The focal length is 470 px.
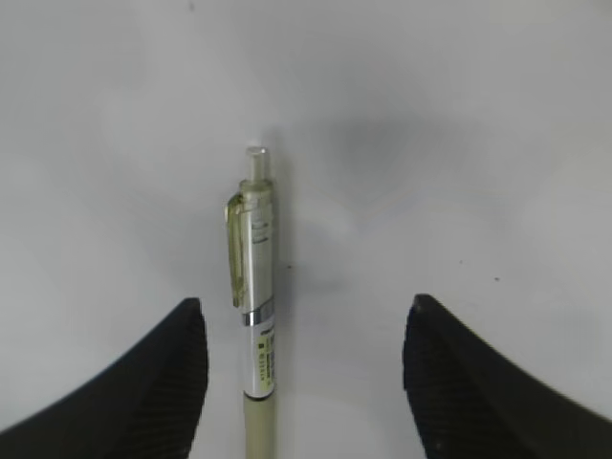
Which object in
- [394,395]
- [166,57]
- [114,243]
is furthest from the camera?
[394,395]

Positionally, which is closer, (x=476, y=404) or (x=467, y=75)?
(x=476, y=404)

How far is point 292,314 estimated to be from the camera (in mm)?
175

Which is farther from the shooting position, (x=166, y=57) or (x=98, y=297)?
(x=98, y=297)

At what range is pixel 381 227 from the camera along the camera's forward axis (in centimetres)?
16.3

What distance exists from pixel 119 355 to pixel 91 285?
32 millimetres

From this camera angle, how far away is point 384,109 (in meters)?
0.148

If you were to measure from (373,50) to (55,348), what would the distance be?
15.9 centimetres

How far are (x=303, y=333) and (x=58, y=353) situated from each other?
0.310 ft

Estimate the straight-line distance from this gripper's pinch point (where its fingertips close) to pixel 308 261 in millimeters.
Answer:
47

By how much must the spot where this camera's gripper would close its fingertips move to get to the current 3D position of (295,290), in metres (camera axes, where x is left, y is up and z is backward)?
(0.004, -0.003, -0.051)

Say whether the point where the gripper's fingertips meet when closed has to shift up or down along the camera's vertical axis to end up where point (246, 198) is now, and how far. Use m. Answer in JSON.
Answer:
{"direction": "up", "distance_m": 0.030}

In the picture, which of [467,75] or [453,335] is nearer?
[453,335]

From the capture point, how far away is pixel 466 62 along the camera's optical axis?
0.143 meters

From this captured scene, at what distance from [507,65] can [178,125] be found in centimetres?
10.3

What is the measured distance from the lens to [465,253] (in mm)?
166

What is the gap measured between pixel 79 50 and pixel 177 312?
0.087 meters

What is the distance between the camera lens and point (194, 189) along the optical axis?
0.514ft

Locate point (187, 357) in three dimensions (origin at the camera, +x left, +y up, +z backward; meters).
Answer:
(0.026, -0.031, -0.101)

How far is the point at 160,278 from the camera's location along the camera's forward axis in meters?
0.169

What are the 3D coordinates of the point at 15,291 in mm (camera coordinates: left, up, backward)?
(106, -29, -171)

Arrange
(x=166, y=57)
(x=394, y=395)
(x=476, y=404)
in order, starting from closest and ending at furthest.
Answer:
(x=476, y=404) < (x=166, y=57) < (x=394, y=395)

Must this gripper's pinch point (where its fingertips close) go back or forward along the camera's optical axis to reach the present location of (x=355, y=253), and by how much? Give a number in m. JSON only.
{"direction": "forward", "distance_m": 0.045}

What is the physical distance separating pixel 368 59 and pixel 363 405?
135mm

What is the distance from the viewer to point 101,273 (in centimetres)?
16.8

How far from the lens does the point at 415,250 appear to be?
6.53 inches

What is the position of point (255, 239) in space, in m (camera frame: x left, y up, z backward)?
(0.017, -0.009, -0.153)
